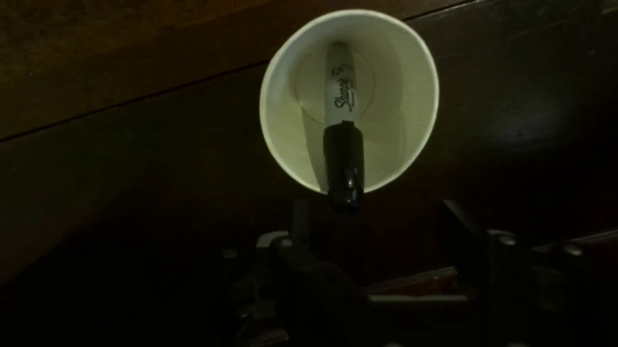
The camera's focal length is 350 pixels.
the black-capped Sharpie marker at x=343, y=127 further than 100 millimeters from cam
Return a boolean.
true
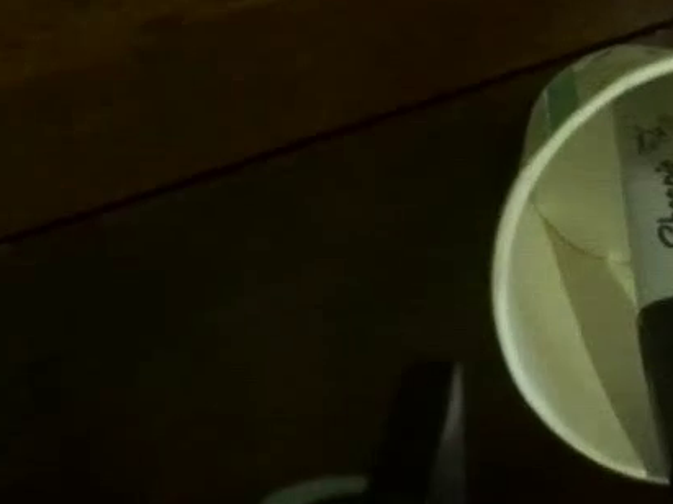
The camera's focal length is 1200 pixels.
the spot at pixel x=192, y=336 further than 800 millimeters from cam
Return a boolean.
false
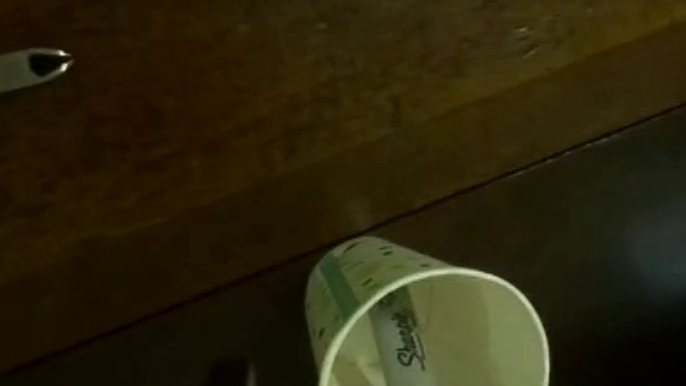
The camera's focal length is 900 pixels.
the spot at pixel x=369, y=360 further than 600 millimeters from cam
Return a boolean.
false
